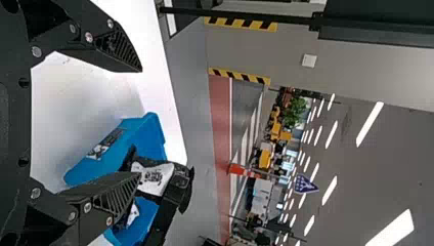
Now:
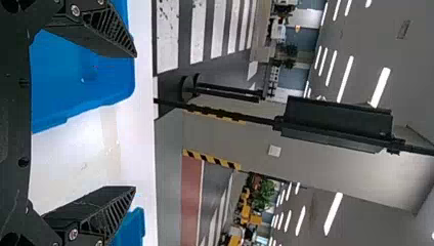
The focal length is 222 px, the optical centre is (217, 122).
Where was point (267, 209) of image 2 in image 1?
[297, 126]
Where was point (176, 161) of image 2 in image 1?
[203, 81]
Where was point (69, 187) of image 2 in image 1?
[54, 85]
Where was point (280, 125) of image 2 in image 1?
[320, 23]
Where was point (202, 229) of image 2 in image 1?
[234, 144]
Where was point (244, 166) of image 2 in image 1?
[274, 81]
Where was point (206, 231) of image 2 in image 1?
[238, 146]
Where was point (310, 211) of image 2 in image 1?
[343, 125]
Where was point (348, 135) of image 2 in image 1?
[411, 27]
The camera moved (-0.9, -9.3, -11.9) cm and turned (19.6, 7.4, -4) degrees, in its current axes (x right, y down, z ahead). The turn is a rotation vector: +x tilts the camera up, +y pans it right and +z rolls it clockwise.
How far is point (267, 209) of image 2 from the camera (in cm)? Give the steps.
Same point in image 1: (297, 126)
Lens distortion: small
With the camera's turn undone = (297, 126) rotated by (-19.6, -7.4, 4) degrees = (267, 209)
Disparity in x = 267 - 267 = 0 px, too small to triangulate
Depth by eye: about 1128.3 cm
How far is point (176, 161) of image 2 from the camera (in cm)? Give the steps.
Same point in image 1: (203, 81)
Lens distortion: small
With the camera's turn undone = (203, 81) rotated by (-19.6, -7.4, 4) degrees = (174, 156)
Disparity in y = 156 - 161 = -5 px, too small to triangulate
Depth by eye: about 285.7 cm
